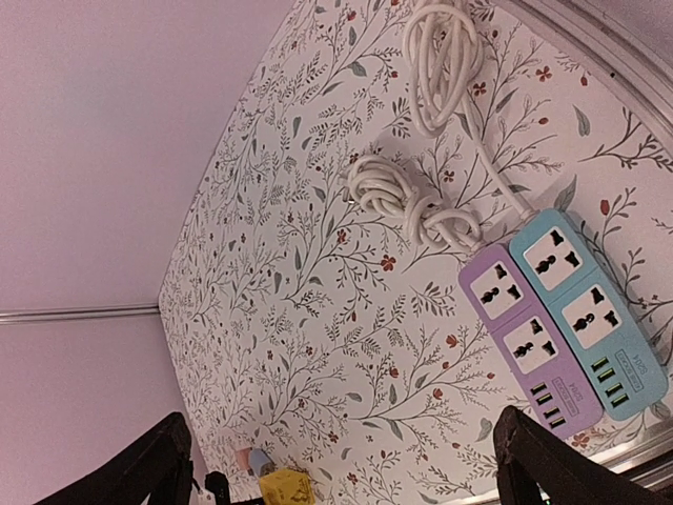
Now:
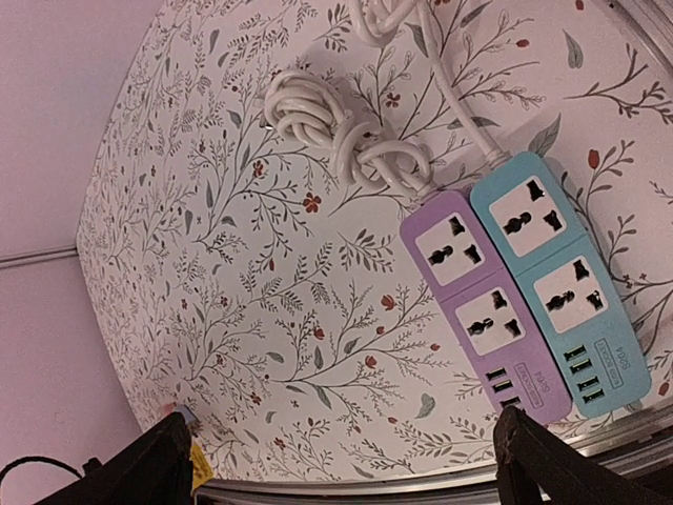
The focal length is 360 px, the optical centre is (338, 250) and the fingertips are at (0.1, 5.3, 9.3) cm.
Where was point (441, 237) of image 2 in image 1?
[489, 281]
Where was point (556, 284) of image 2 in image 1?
[579, 309]
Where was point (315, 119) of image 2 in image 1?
[390, 194]
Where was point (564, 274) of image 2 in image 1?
[584, 300]
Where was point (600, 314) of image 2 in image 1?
[617, 329]
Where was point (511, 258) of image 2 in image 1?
[543, 292]
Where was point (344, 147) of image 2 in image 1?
[413, 216]
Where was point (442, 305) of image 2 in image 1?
[493, 336]
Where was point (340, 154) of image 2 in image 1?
[410, 222]
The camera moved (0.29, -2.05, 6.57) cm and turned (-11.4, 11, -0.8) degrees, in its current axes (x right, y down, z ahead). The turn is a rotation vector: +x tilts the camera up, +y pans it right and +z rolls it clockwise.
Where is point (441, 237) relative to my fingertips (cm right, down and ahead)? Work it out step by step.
Same point in image 1: (489, 281)
Lens distortion: too large to triangulate
Depth ~ 20.7 cm
Right of the camera ~ 6.1 cm
Down from the camera ~ -0.8 cm
Offset = (right, down, depth) - fingertips = (6.1, -0.8, 20.7) - (0.1, 5.3, 9.3) = (6.0, -6.1, 11.4) cm
Between the fingers? no
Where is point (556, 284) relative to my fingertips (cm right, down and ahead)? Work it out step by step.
Same point in image 1: (579, 309)
Lens distortion: too large to triangulate
Depth ~ 16.9 cm
Right of the camera ~ 11.8 cm
Down from the camera ~ 1.8 cm
Offset = (right, down, depth) - fingertips = (11.8, 1.8, 16.9) - (0.1, 5.3, 9.3) = (11.7, -3.5, 7.6) cm
Between the fingers? no
